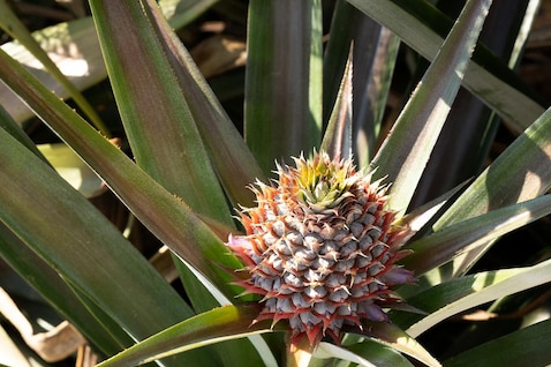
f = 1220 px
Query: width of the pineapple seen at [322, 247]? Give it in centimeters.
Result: 9.0 centimeters.
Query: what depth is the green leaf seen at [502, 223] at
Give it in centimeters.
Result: 64.9 centimeters.
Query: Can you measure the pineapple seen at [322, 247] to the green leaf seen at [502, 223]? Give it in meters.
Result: 0.098 meters.
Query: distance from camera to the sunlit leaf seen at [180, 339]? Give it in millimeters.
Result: 626 millimeters.
